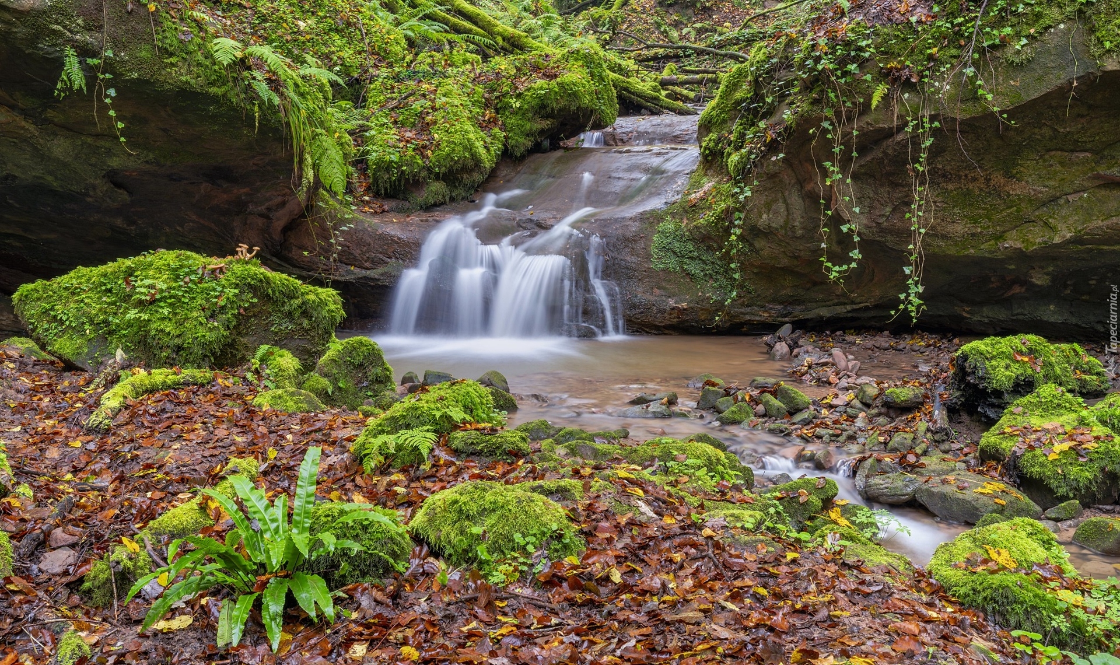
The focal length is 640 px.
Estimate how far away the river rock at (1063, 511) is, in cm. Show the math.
Edge pixels: (1044, 516), (1082, 506)
Physical size ≈ 28.6 cm
Size in the image = sqrt((1082 - 1044)^2 + (516 - 506)^2) = 39 px
Depth = focal length * physical size / size in the image = 640 * 28.6 / 39 = 469.3 cm
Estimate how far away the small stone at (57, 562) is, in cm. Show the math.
Edge pixels: (39, 568), (77, 554)
Physical size ≈ 18.3 cm
Size in the image = sqrt((77 - 39)^2 + (568 - 554)^2) = 40 px
Depth = focal length * physical size / size in the image = 640 * 18.3 / 40 = 292.8 cm
